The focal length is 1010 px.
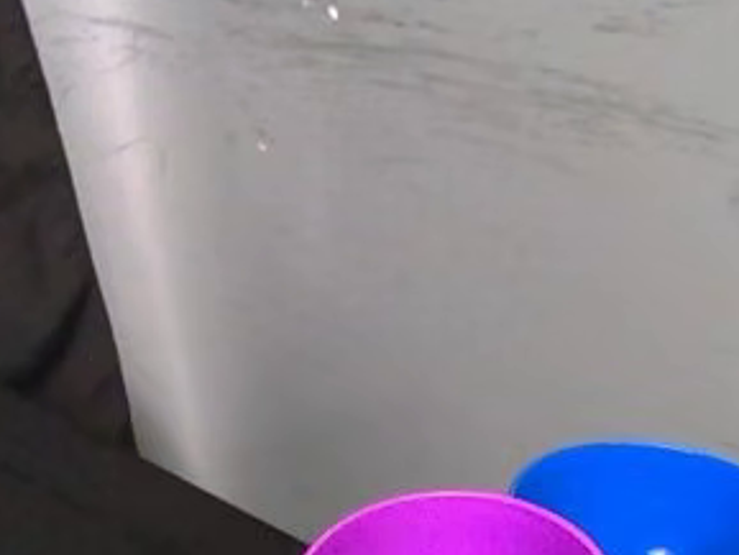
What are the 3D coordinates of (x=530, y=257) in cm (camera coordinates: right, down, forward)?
(10.7, -1.3, 67.2)

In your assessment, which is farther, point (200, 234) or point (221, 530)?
point (200, 234)

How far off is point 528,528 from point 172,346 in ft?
2.882

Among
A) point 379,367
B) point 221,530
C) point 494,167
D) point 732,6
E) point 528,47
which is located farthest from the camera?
point 379,367

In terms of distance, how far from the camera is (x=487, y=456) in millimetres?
766

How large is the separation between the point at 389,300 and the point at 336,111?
148 millimetres

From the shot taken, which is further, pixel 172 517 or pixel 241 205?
pixel 241 205

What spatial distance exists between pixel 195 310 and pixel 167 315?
50mm

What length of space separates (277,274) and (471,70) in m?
0.284

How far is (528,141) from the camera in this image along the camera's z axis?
2.107 ft

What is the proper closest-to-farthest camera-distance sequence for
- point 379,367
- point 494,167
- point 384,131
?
1. point 494,167
2. point 384,131
3. point 379,367

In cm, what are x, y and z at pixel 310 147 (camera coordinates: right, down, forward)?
(-4.5, -9.9, 77.7)

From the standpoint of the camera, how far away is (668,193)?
58.7 cm

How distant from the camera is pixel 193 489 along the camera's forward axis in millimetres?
512

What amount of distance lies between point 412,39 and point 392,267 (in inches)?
6.83

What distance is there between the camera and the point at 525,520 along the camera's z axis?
0.160 meters

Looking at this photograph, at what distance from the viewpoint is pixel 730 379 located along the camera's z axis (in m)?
0.602

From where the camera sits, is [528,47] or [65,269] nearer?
[528,47]

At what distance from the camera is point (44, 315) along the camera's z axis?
0.857 metres

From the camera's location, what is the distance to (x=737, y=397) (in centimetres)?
60.3

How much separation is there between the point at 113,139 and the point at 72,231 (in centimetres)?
12.5

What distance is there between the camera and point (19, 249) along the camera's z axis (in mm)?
837

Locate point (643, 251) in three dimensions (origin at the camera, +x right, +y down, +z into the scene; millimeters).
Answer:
(166, -15, 613)
